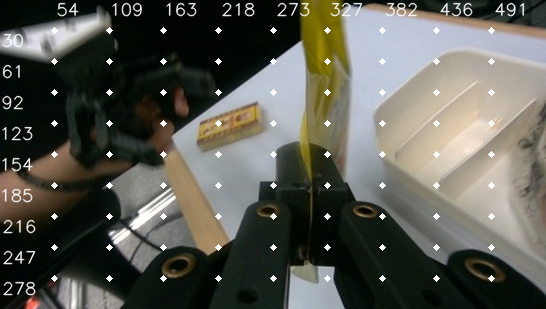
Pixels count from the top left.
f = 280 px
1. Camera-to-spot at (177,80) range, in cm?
27.1
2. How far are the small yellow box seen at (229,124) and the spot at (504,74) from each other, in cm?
37.6
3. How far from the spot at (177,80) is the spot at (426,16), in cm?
48.9
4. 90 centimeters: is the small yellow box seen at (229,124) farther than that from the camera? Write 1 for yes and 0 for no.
0
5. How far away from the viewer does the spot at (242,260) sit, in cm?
5.6
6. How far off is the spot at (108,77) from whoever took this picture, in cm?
26.5
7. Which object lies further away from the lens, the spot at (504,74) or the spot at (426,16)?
spot at (426,16)
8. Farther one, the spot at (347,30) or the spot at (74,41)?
spot at (347,30)
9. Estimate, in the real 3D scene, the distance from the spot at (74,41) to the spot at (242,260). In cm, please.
25.9
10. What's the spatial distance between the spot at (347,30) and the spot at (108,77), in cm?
47.7
